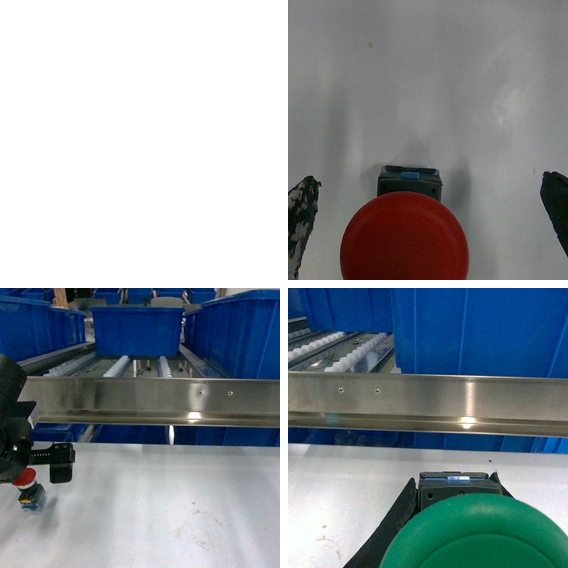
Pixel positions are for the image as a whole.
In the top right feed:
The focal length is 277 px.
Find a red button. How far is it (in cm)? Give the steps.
Location: (404, 240)
Opposite edges: (343, 235), (464, 235)
Apparent size = 464 - 343 = 121 px
True size ≈ 3.6 cm
Distance from the camera = focal length * true size / apparent size = 277 * 3.6 / 121 = 8.2 cm
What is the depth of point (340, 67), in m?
0.153
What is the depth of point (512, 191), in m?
0.151
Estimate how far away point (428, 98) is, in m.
0.152
